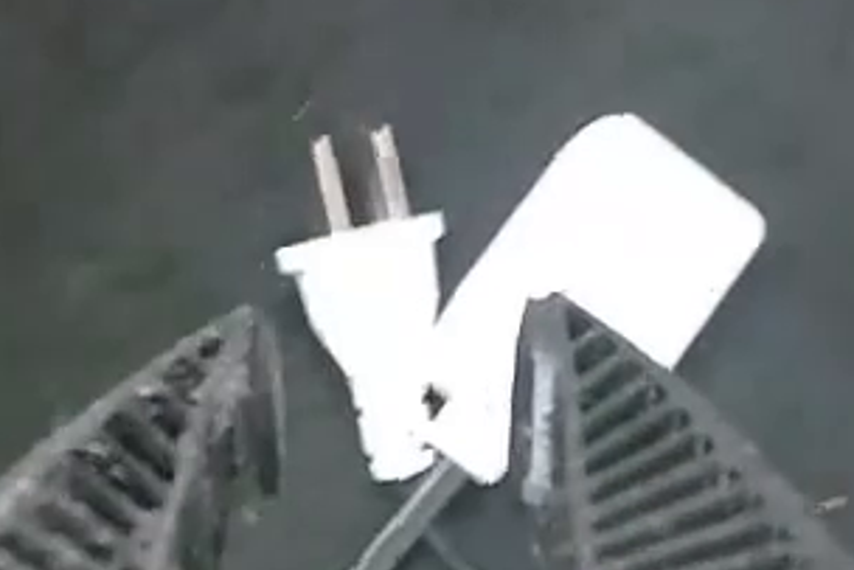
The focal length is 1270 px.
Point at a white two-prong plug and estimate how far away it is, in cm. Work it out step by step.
Location: (363, 279)
Edges: (303, 301), (437, 306)
Apparent span = √((437 - 303)² + (306 - 301)²) = 134 px
Physical span ≈ 2.1 cm
Depth = focal length × physical span / apparent span = 1270 × 2.1 / 134 = 19.9 cm
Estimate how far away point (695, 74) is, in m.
0.22
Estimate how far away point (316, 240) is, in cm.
20.1
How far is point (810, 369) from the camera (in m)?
0.21
